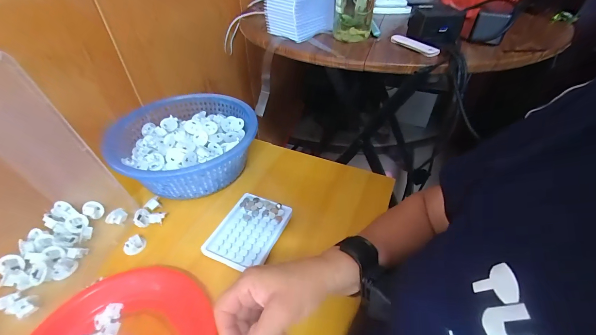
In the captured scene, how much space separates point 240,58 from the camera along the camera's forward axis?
0.875m

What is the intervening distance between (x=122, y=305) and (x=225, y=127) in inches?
14.46

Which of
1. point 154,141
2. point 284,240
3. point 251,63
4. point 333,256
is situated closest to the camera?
point 333,256

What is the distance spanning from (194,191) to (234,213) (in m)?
0.089

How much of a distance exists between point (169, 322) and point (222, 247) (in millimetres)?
116

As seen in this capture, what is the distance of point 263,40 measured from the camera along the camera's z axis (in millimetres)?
562

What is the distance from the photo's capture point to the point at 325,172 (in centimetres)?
58.4

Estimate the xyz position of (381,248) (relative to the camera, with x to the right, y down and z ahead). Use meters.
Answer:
(0.100, 0.098, 0.324)

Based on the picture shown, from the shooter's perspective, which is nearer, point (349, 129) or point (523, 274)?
point (523, 274)

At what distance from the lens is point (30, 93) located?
0.346m

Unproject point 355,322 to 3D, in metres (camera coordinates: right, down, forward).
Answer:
(0.075, 0.201, 0.351)

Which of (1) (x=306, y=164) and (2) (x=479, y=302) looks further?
(1) (x=306, y=164)

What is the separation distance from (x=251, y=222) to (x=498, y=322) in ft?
1.173

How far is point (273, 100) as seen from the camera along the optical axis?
1.269m

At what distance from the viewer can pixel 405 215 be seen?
357mm

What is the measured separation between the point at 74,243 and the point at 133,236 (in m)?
0.094

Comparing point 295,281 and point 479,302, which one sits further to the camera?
point 295,281

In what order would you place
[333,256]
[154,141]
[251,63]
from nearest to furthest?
[333,256] → [154,141] → [251,63]

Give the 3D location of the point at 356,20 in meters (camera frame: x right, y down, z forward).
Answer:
(0.136, -0.343, 0.628)

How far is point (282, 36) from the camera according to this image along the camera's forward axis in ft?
1.830

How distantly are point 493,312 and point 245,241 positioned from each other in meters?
0.335

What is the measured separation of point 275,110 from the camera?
1319mm

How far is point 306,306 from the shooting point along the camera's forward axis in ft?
0.812
